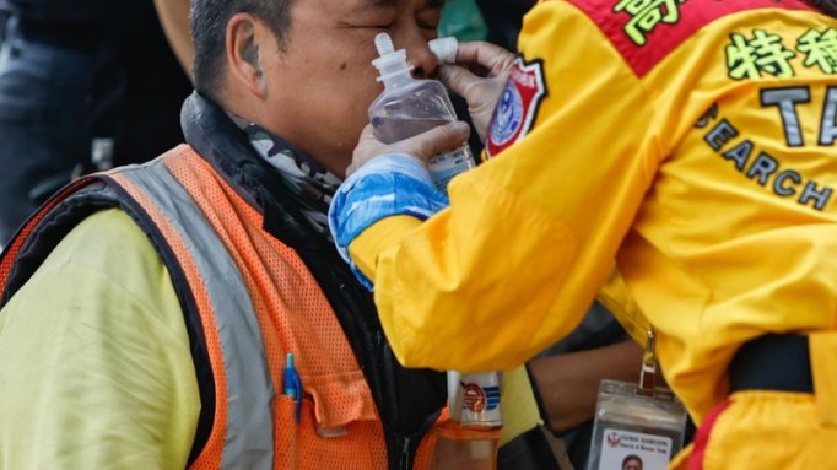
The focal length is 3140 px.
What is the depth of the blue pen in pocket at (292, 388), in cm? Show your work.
Edge pixels: (288, 353), (297, 423)
Real size ≈ 11.1 cm
Size in the image = √((297 - 288)² + (423 - 353)²) = 71 px
Depth = focal length · real size / size in the image = 3140 · 11.1 / 71 = 490.9 cm
